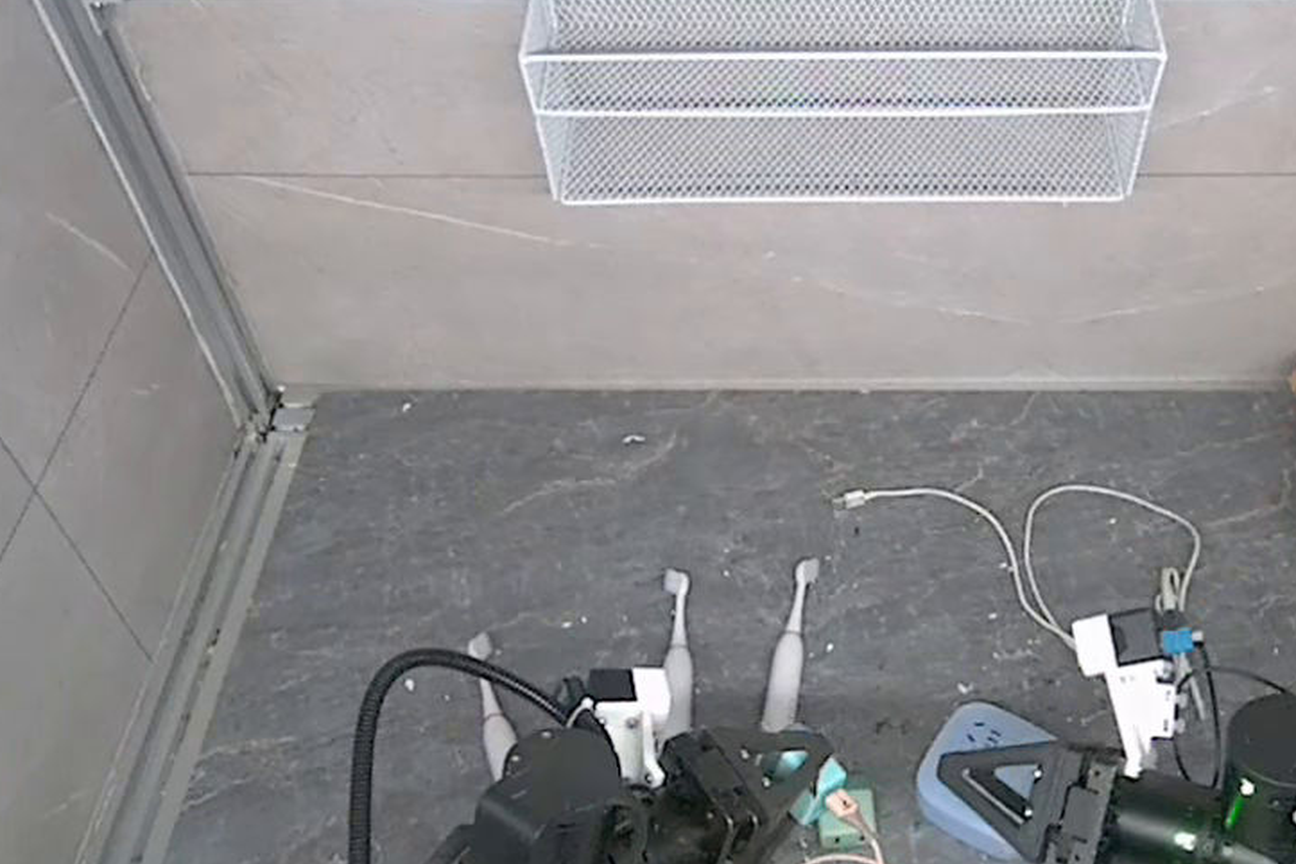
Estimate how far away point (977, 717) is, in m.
0.982
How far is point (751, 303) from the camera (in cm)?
118.9
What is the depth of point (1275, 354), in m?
1.235
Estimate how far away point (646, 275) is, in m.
1.171
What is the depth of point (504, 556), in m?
1.115
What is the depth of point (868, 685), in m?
1.032
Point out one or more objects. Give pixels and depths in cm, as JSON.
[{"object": "white wire mesh basket", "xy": [630, 47], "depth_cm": 93.9}]
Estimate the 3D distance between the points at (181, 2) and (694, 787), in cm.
71.7
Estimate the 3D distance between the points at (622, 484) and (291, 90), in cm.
41.4
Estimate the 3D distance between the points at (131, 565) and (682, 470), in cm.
45.6
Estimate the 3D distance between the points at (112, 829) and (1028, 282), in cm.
88.1
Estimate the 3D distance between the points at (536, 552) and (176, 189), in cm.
41.7
